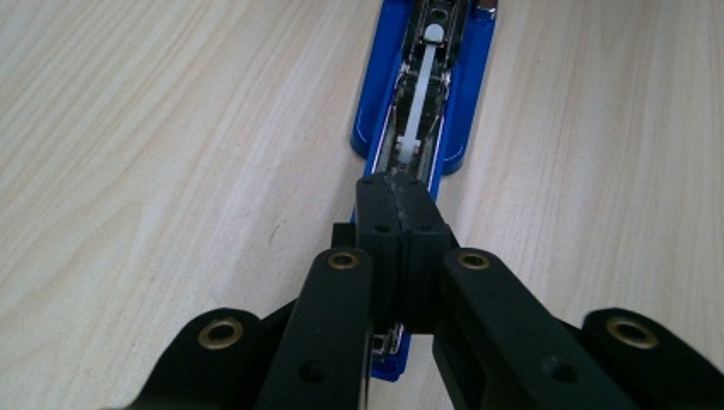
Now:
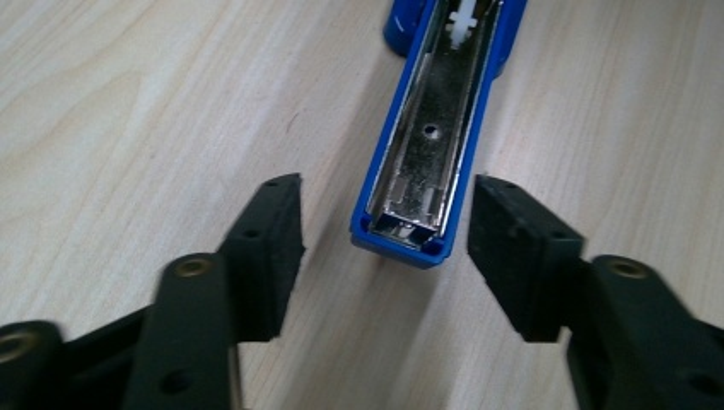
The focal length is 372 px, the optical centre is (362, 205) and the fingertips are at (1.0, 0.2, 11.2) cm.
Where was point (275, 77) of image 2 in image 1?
[257, 193]
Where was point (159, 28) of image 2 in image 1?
[156, 160]
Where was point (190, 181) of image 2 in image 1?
[185, 299]
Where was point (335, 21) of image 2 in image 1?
[307, 134]
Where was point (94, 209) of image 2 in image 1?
[103, 334]
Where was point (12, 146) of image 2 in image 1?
[34, 282]
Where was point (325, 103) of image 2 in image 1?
[302, 212]
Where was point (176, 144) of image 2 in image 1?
[173, 265]
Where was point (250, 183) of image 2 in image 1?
[238, 296]
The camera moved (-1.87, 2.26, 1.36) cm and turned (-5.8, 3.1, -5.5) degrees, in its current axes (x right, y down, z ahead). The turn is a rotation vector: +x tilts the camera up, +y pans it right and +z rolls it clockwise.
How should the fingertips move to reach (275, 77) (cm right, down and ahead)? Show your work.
Same point in image 1: (257, 193)
Lens distortion: small
With the camera's turn undone = (257, 193) rotated by (5.8, -3.1, 5.5) degrees = (237, 143)
Disparity in y = 143 - 77 = 66 px
Pixels from centre = 143 - 205 = -62 px
Depth = (focal length * move down - pixels from centre * move ahead) / disparity = (372 * 2.26 - (-62) * 1.36) / 66 = (840.72 - (-84.32)) / 66 = 925.04 / 66 = 14.0 cm
Right of the camera = (x - centre x) * depth / focal length = (275 - 362) * 14.0 / 372 = -3.3 cm
Down from the camera = (y - centre y) * depth / focal length = (77 - 205) * 14.0 / 372 = -4.8 cm
Offset = (right, down, depth) - fingertips = (-3.3, -4.8, 14.0) - (1.0, 0.2, 11.2) = (-4.3, -5.0, 2.8) cm
Is that point where the fingertips would close? no
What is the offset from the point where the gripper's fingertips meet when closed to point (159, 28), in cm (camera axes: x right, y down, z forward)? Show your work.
Same point in image 1: (156, 160)
Lens distortion: small
With the camera's turn undone = (156, 160) rotated by (5.8, -3.1, 5.5) degrees = (132, 97)
Disparity in y = 97 - 28 = 69 px
Pixels from centre = 97 - 205 = -108 px
Depth = (focal length * move down - pixels from centre * move ahead) / disparity = (372 * 2.26 - (-108) * 1.36) / 69 = (840.72 - (-146.88)) / 69 = 987.6 / 69 = 14.3 cm
Right of the camera = (x - centre x) * depth / focal length = (159 - 362) * 14.3 / 372 = -7.8 cm
Down from the camera = (y - centre y) * depth / focal length = (28 - 205) * 14.3 / 372 = -6.8 cm
Offset = (right, down, depth) - fingertips = (-7.8, -6.8, 14.3) - (1.0, 0.2, 11.2) = (-8.8, -7.0, 3.1) cm
Is that point where the fingertips would close? no
